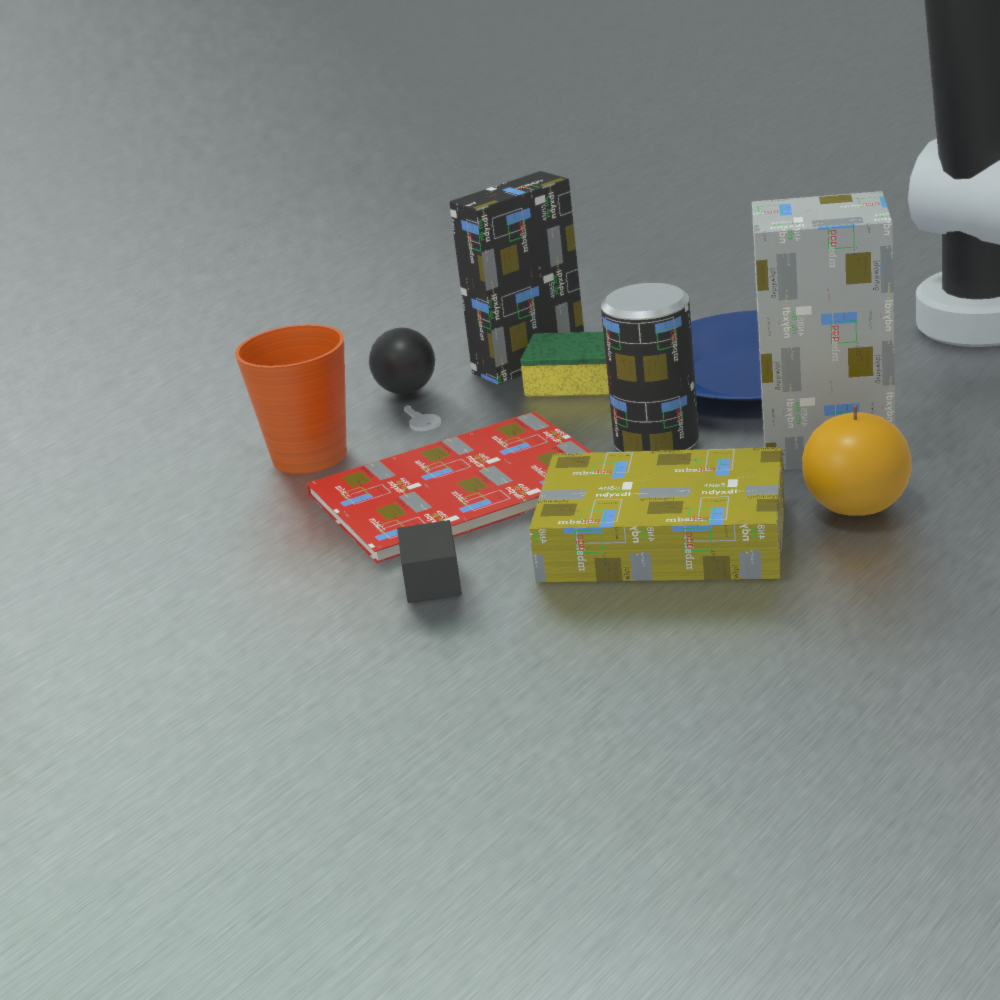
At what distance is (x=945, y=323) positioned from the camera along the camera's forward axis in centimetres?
146.8

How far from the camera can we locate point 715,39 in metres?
2.525

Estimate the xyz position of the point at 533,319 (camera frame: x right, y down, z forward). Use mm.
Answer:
(29, -154, 1512)

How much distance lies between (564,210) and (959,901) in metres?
0.782

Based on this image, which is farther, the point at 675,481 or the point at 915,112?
the point at 915,112

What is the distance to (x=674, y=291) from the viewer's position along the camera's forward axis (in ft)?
4.336

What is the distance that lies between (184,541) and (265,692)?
0.773 feet

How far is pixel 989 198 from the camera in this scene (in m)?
1.407

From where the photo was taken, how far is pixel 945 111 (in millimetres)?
1401

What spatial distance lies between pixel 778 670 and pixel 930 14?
0.583 metres

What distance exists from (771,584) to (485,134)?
3.899 ft

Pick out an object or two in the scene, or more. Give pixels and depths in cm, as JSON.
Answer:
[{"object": "book", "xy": [445, 483], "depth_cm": 133.2}, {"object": "box", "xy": [660, 516], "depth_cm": 117.7}]

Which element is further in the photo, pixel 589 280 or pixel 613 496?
pixel 589 280

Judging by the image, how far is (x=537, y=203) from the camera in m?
1.475

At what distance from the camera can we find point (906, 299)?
1577 millimetres

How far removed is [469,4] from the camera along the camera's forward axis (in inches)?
115.70

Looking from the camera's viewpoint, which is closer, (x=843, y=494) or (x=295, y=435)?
(x=843, y=494)

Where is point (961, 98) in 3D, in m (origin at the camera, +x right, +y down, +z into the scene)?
(0.361, -0.314, 1.384)
